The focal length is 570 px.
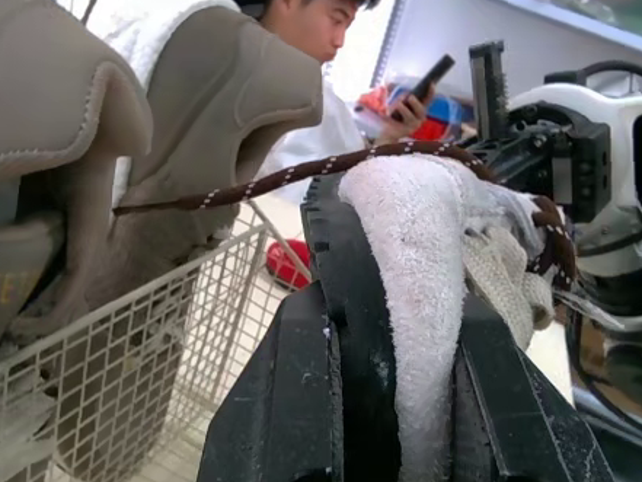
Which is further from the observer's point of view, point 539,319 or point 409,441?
point 539,319

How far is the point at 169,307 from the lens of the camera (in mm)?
298

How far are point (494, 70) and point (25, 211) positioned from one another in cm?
18.1

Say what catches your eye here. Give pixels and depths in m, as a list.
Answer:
- person [322, 8]: 1.126 m

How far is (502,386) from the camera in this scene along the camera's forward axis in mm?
65

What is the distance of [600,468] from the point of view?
0.195 feet

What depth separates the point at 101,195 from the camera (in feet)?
0.630

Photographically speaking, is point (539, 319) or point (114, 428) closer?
point (539, 319)

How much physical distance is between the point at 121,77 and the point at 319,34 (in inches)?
41.97

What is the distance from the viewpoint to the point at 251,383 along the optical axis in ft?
0.221

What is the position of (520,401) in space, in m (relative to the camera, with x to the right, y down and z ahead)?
(0.022, 0.018, 0.064)

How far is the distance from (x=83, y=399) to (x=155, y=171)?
113 mm

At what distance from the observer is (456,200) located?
3.39 inches

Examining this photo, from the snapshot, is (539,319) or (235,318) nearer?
(539,319)

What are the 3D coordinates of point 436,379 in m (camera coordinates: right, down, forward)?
(0.014, 0.017, 0.069)

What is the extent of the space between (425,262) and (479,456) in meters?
0.025

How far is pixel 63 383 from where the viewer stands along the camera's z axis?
0.238 metres

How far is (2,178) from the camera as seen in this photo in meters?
0.143
